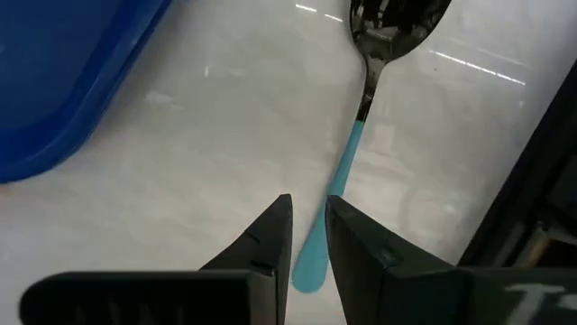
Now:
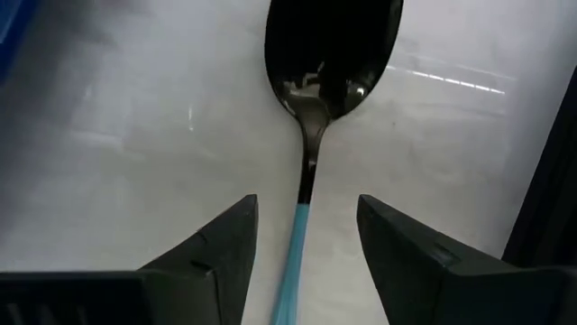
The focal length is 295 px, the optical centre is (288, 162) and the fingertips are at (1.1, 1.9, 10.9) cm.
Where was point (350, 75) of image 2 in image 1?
[416, 18]
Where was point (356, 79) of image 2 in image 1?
[420, 22]
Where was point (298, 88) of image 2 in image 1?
[375, 28]
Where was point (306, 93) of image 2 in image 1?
[381, 34]
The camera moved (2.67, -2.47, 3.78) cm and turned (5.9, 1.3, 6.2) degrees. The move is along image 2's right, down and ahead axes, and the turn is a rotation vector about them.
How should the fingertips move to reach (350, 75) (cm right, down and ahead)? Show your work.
Match in image 1: (416, 18)
Lens distortion: small
Without the rotation = (416, 18) rotated by (-5.9, -1.3, -6.2) degrees = (389, 43)
Disparity in x = 389 - 350 = 39 px
Pixels from centre = 389 - 288 = 101 px
Depth = (focal length * move right - pixels from centre * move ahead) / disparity = (295 * 2.67 - 101 * 3.78) / 39 = (787.65 - 381.78) / 39 = 405.87 / 39 = 10.4 cm
Right of the camera = (x - centre x) * depth / focal length = (350 - 288) * 10.4 / 295 = 2.2 cm
Down from the camera = (y - centre y) * depth / focal length = (75 - 162) * 10.4 / 295 = -3.1 cm
From the fingertips = (right, down, depth) - fingertips = (2.2, -3.1, 10.4) - (1.1, 1.9, 10.9) = (1.1, -5.0, -0.5) cm
Is that point where the fingertips would close? no
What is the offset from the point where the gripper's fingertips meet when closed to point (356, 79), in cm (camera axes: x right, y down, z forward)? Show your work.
Match in image 1: (420, 22)
Lens distortion: small
Without the rotation = (420, 22) rotated by (-5.9, -1.3, -6.2) degrees = (393, 46)
Disparity in x = 393 - 356 = 37 px
Pixels from centre = 393 - 288 = 105 px
Depth = (focal length * move right - pixels from centre * move ahead) / disparity = (295 * 2.67 - 105 * 3.78) / 37 = (787.65 - 396.9) / 37 = 390.75 / 37 = 10.6 cm
Right of the camera = (x - centre x) * depth / focal length = (356 - 288) * 10.6 / 295 = 2.4 cm
Down from the camera = (y - centre y) * depth / focal length = (79 - 162) * 10.6 / 295 = -3.0 cm
From the fingertips = (right, down, depth) - fingertips = (2.4, -3.0, 10.6) - (1.1, 1.9, 10.9) = (1.3, -4.9, -0.3) cm
Is that point where the fingertips would close? no
